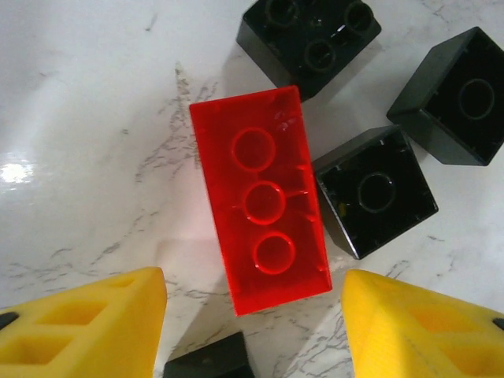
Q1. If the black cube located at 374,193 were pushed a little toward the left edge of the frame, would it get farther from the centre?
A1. no

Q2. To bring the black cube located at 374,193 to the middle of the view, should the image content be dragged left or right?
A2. left

